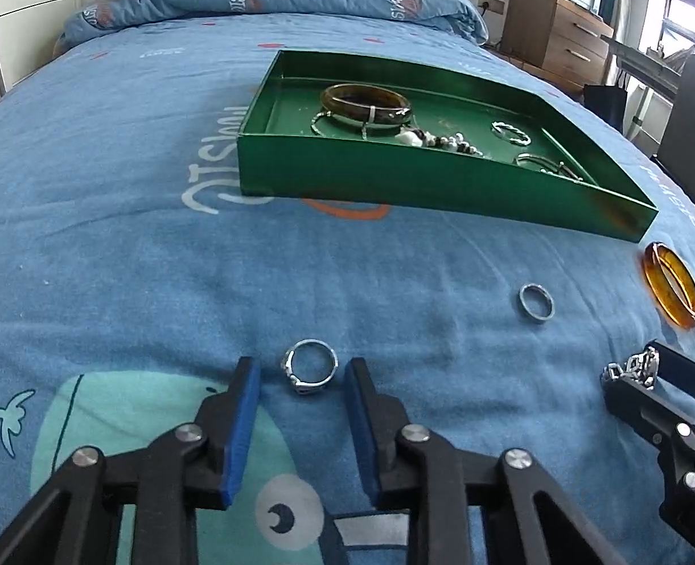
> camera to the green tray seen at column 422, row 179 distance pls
17 centimeters
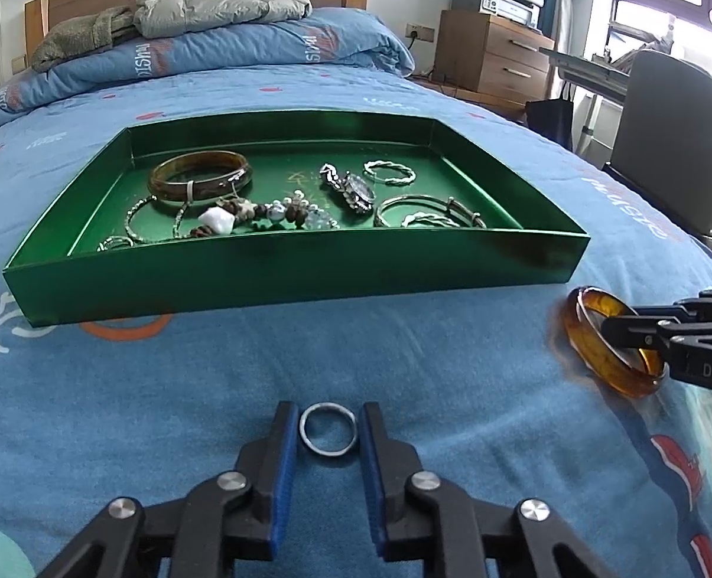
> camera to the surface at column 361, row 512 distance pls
9 centimeters
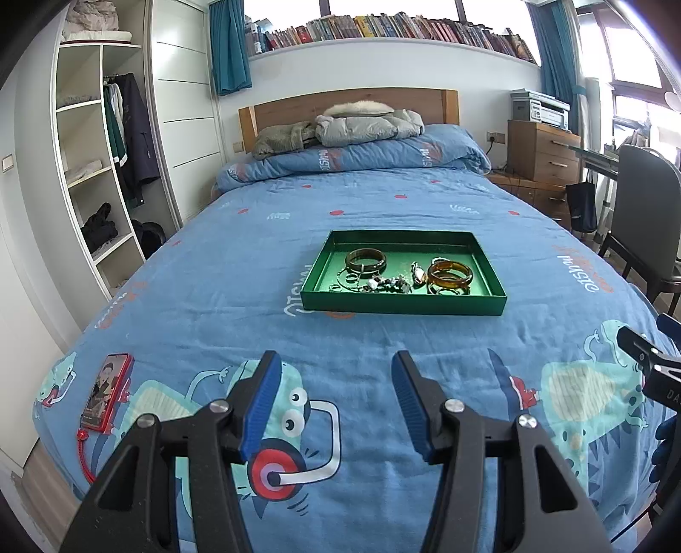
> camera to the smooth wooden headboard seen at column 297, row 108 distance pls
149 centimeters
